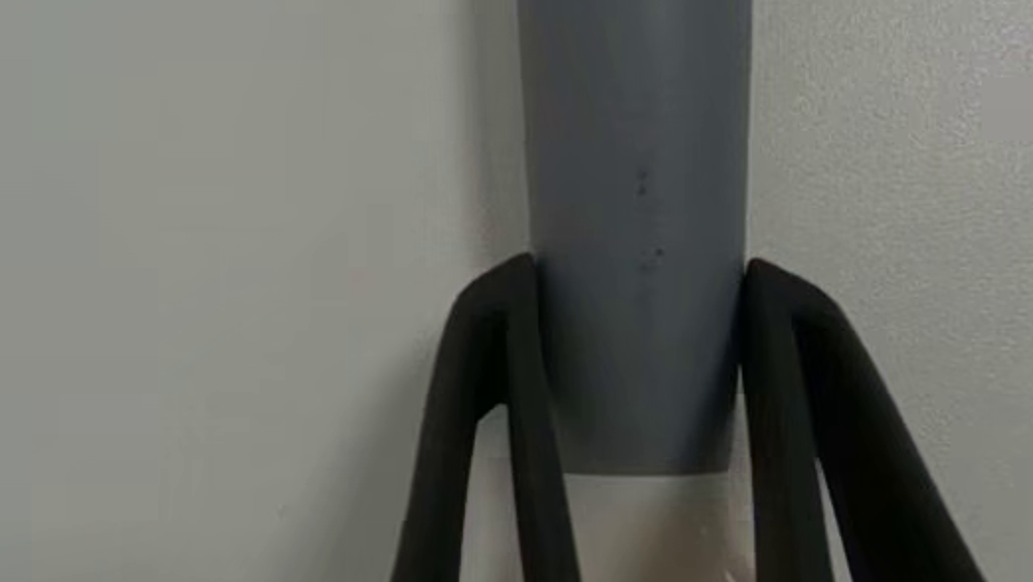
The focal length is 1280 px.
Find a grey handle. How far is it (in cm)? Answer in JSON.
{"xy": [630, 32], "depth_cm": 11.5}
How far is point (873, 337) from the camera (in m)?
0.14
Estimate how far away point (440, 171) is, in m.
0.14
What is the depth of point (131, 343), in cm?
14.2
